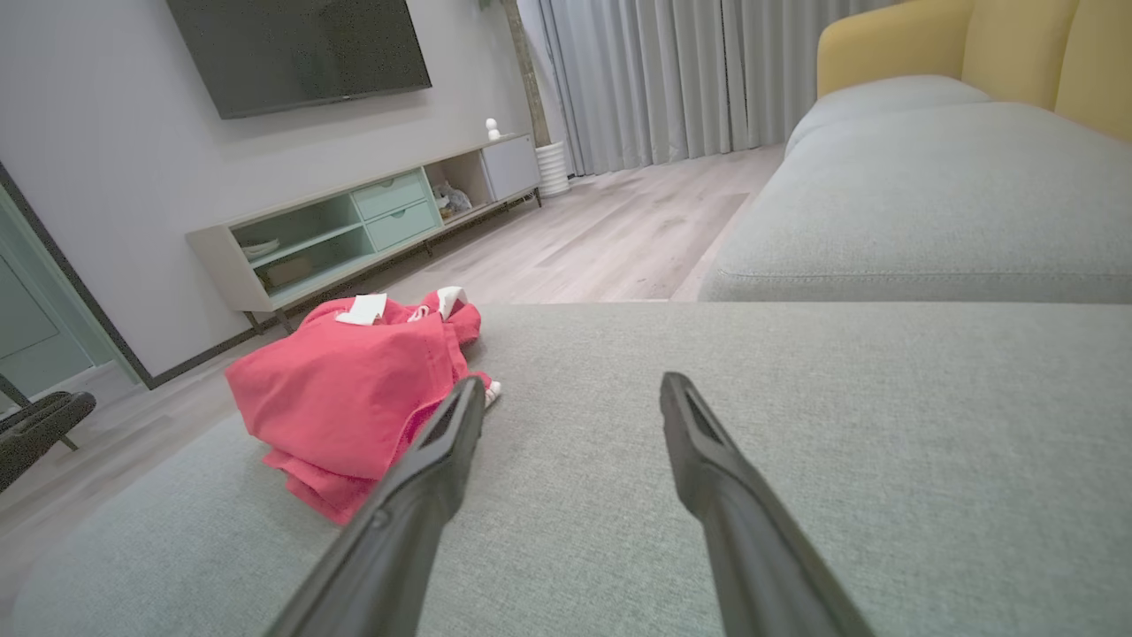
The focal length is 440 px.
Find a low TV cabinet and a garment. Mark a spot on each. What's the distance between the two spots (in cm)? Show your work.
Low TV cabinet: pixel (354, 230), depth ≈ 204.6 cm
Garment: pixel (354, 388), depth ≈ 25.6 cm
Difference across the image ≈ 106.9 cm
Depth difference = 204.6 - 25.6 = 179.0 cm
Total distance = sqrt(difference across the image^2 + depth difference^2) = sqrt(106.9^2 + 179.0^2) = 208.5 cm
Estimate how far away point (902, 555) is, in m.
0.156
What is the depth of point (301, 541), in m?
0.250
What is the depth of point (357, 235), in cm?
206.3
